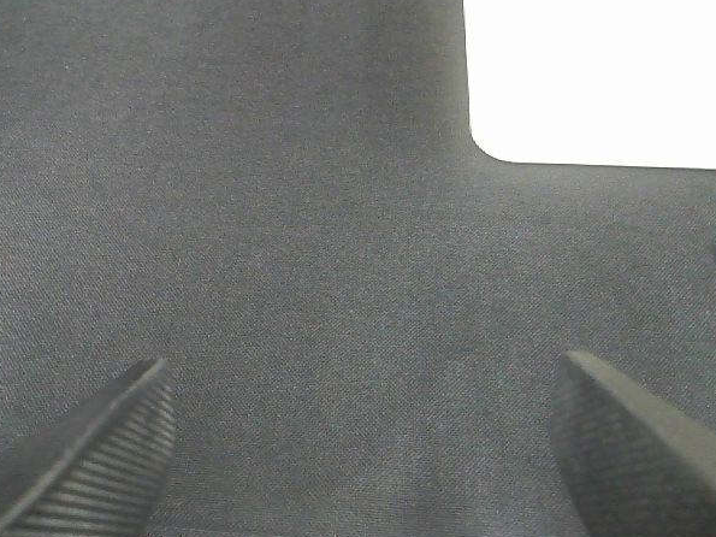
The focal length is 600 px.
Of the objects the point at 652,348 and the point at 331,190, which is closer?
the point at 652,348

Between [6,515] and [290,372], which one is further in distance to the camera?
[290,372]

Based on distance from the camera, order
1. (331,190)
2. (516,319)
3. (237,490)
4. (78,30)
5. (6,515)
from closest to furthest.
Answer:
(6,515) < (237,490) < (516,319) < (331,190) < (78,30)

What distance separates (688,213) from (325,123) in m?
0.265

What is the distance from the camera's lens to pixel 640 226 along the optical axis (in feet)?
1.335

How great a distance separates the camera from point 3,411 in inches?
13.69

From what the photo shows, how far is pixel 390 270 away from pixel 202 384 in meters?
0.135

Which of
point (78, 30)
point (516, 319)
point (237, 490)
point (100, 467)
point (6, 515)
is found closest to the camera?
point (6, 515)

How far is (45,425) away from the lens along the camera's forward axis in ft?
1.127

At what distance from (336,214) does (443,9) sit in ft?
0.787

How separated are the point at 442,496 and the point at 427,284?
4.96 inches

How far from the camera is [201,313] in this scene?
1.238ft

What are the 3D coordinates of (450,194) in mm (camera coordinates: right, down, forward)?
(65, -52, 423)

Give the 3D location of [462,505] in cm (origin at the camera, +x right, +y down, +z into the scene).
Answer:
(5.4, 12.3, 32.1)

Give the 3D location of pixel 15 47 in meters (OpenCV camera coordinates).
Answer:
(-0.284, -0.183, 0.497)

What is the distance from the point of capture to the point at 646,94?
0.439 metres

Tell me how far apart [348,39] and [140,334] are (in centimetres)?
30.0

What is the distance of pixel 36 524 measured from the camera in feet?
0.239

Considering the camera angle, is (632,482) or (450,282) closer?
(632,482)

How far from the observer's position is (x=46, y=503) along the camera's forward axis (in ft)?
0.246

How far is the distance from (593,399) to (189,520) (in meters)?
0.272

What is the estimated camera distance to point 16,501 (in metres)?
0.072

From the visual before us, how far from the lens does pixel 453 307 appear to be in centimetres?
37.8
